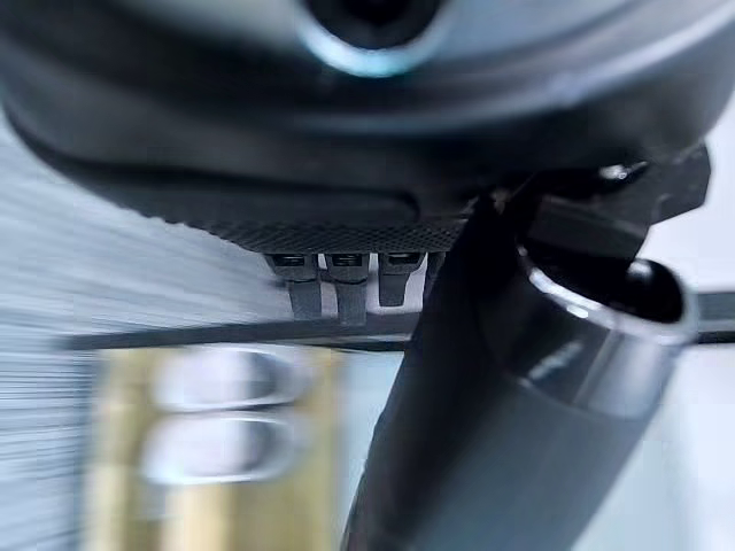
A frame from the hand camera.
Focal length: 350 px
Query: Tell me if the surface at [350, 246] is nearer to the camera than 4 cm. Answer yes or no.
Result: No.
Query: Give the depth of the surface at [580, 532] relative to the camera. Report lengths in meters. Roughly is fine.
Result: About 0.07 m.
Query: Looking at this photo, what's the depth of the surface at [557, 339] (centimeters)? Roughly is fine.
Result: About 5 cm.
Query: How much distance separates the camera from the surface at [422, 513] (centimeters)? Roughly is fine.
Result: About 7 cm.
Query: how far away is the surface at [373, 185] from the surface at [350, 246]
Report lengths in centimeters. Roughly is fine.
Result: About 4 cm.
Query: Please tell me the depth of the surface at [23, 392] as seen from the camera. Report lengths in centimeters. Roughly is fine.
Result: About 51 cm.
